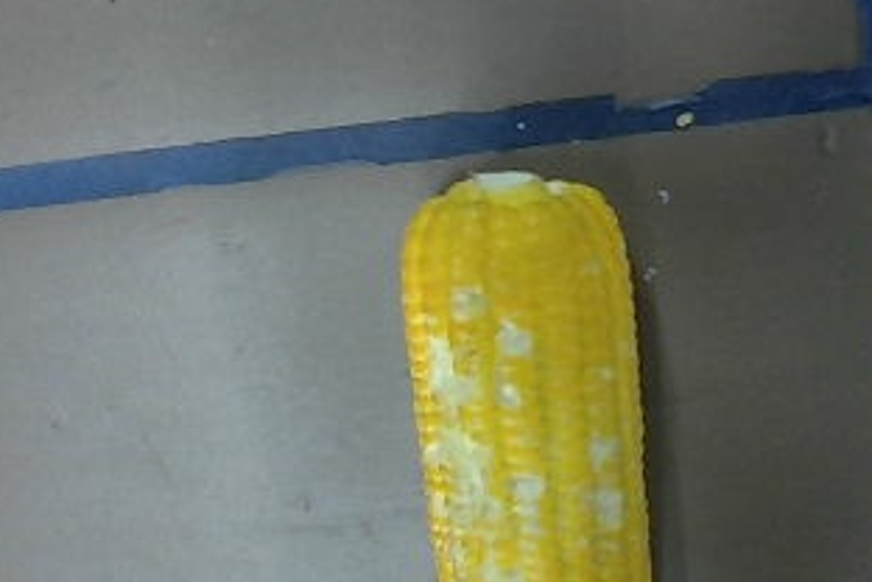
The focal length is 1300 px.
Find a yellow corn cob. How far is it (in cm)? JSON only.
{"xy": [518, 286], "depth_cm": 26.0}
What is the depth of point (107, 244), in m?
0.307
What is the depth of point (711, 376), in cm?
31.6
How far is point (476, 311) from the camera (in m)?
0.261
